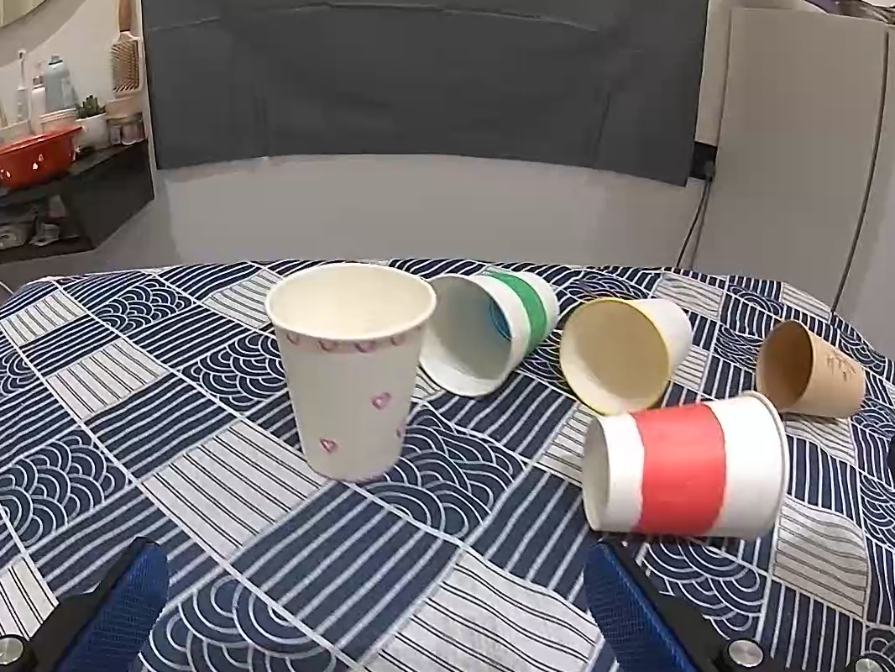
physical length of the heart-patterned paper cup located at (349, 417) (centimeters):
10
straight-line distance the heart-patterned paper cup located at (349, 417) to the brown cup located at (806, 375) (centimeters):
34
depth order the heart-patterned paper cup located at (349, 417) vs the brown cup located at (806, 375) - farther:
brown cup
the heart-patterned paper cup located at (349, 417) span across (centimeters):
6
